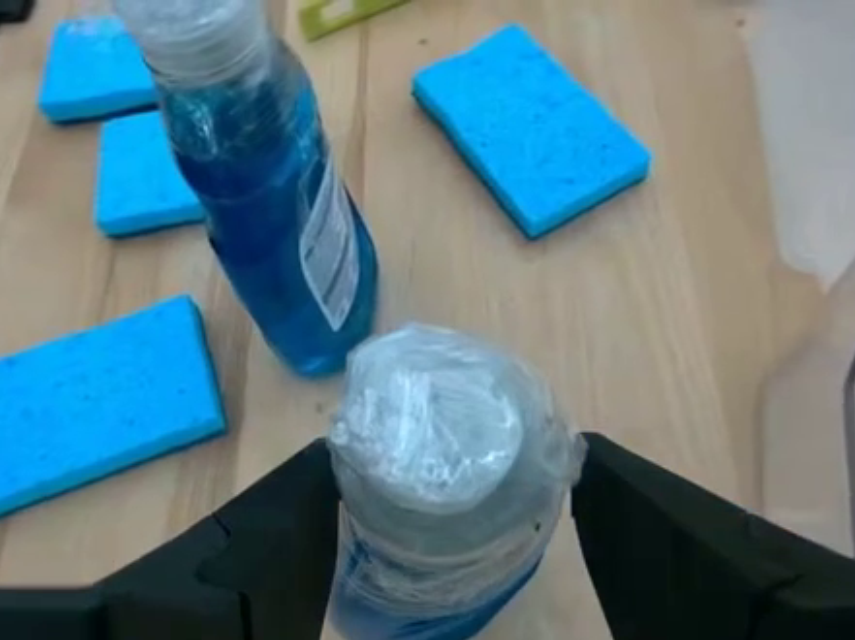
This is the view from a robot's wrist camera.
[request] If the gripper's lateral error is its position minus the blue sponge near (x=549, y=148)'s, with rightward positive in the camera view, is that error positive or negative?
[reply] Negative
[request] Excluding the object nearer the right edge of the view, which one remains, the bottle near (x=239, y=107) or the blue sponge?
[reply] The bottle
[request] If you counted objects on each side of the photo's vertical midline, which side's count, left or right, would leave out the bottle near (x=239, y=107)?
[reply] Right
